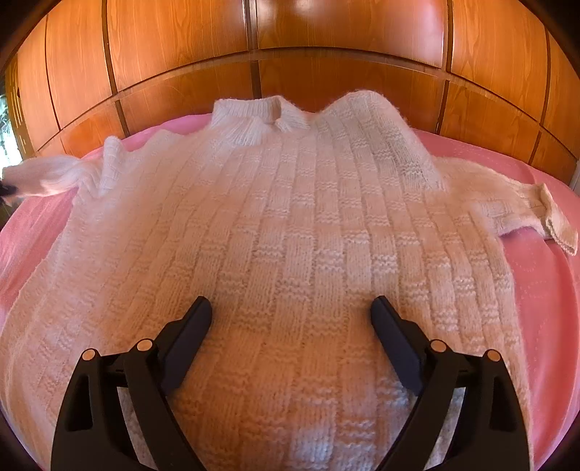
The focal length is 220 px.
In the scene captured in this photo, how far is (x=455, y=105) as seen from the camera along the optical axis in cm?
33.9

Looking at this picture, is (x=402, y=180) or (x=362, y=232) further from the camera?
(x=402, y=180)

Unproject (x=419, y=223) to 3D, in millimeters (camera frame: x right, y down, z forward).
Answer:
(103, -14, 152)

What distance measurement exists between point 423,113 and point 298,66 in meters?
0.303

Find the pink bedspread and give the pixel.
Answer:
(550, 290)

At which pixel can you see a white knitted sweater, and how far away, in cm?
[290, 225], 16.0 cm

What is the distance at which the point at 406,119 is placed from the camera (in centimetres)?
40.4

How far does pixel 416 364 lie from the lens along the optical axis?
0.215 feet

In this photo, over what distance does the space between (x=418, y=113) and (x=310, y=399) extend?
55.9 centimetres

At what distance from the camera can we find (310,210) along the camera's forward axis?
16.9 centimetres

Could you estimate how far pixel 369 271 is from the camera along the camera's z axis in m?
0.130

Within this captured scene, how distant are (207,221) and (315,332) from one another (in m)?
0.116

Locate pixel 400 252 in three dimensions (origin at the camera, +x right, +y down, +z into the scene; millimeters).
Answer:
(75, 7, 134)

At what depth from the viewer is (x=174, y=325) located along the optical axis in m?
0.086

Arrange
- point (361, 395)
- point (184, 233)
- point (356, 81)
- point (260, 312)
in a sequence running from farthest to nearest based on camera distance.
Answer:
point (356, 81) > point (184, 233) > point (260, 312) > point (361, 395)

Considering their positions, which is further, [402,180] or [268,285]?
[402,180]

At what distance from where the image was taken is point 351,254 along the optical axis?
0.458 feet

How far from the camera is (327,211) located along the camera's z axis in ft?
0.548

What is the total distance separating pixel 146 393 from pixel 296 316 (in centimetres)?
8.6
